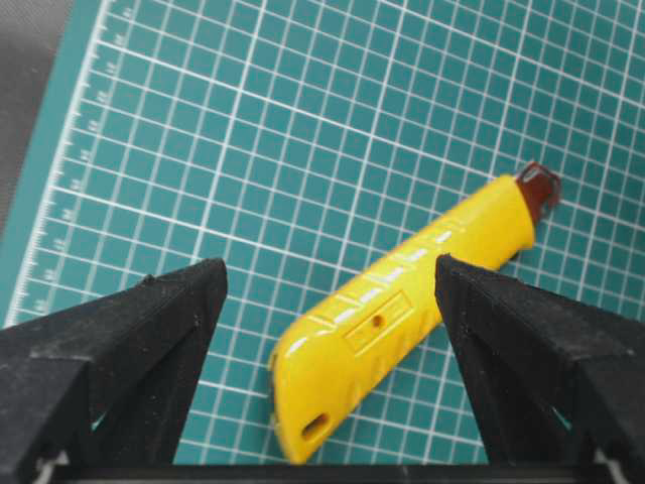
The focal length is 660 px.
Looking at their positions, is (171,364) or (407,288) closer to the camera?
(171,364)

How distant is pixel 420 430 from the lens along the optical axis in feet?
0.797

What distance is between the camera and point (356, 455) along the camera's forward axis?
237mm

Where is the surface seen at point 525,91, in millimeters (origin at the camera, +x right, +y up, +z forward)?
(80, 63, 255)

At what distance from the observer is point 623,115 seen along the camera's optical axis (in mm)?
266

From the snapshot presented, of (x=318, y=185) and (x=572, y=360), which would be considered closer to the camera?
(x=572, y=360)

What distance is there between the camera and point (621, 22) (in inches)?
10.47

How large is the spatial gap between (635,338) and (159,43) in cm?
17.9

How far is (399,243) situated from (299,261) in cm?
3.8

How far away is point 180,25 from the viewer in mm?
221

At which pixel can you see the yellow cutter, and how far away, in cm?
[403,313], 22.3 cm

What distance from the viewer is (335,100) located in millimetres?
235

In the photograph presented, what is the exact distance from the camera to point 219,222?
22.5 centimetres

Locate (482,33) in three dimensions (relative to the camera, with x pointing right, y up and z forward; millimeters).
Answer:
(62, 83, 250)

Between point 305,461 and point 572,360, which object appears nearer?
point 572,360

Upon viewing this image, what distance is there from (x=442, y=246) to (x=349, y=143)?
0.050 metres

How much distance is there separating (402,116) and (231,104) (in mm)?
63

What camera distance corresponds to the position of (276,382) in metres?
0.211

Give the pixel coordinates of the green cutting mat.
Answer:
(252, 121)
